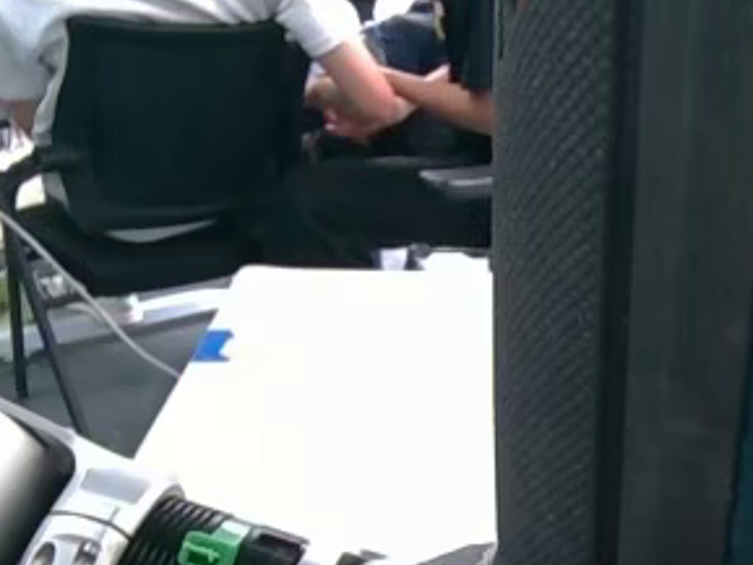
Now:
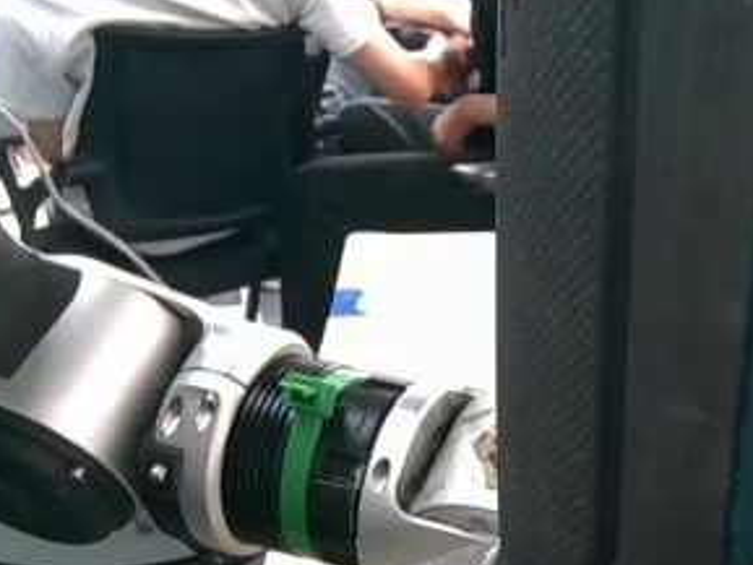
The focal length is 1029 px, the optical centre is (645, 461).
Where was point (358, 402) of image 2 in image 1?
moved
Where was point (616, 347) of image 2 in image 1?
on the gripper
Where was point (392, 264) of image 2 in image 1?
[275, 301]
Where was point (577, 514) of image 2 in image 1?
on the gripper
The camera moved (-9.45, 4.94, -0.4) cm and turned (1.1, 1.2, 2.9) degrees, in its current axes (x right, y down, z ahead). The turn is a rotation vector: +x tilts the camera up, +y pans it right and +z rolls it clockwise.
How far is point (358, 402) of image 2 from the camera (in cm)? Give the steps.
Match in image 1: it moved, so can't triangulate
Depth ≈ 27.1 cm
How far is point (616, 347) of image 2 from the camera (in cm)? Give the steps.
Match in image 1: it moves with the camera, so can't triangulate
Depth ≈ 6.0 cm
